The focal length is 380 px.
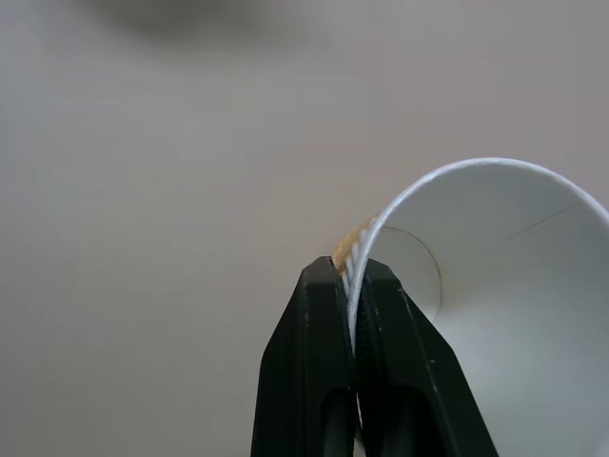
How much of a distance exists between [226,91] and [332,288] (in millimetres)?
117

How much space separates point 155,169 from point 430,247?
112mm

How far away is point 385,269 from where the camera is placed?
3.00 inches

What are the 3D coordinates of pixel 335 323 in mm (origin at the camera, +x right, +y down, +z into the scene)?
(6, 16, 65)

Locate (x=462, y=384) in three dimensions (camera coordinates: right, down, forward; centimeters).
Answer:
(2.6, 2.5, 6.0)

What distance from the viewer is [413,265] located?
146 mm

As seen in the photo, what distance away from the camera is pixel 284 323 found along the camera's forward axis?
67 millimetres

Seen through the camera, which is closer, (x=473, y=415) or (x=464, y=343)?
(x=473, y=415)

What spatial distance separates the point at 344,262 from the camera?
0.079 metres

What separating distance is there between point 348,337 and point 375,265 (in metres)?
0.020

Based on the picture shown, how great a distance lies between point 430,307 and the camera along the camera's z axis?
0.492 ft

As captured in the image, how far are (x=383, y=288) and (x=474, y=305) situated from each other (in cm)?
8.4

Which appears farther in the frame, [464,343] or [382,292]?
[464,343]

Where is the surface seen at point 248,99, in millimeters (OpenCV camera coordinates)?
(-22, -55, 161)

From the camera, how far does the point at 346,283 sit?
0.075m

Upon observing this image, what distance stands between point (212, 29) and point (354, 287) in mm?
137

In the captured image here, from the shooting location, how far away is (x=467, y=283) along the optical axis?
5.47 inches

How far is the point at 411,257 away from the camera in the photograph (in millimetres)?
146

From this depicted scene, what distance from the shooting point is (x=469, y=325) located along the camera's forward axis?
0.138 meters

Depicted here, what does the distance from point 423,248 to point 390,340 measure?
3.58 inches
